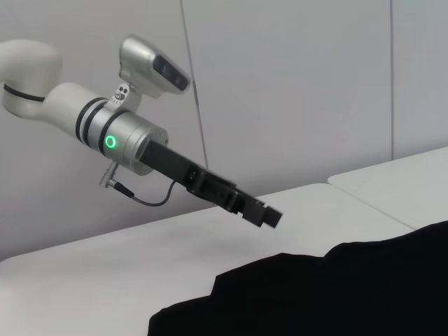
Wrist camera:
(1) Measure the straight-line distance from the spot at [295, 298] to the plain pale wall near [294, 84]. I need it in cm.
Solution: 44.4 centimetres
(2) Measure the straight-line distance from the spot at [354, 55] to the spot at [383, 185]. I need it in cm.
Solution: 25.1 centimetres
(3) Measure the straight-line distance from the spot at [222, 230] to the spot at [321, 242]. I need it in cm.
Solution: 15.9 centimetres
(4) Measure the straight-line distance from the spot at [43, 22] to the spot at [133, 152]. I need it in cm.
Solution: 35.8 centimetres
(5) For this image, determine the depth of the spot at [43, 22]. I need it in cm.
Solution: 67.2 centimetres
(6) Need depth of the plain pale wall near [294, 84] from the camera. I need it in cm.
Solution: 79.2 centimetres
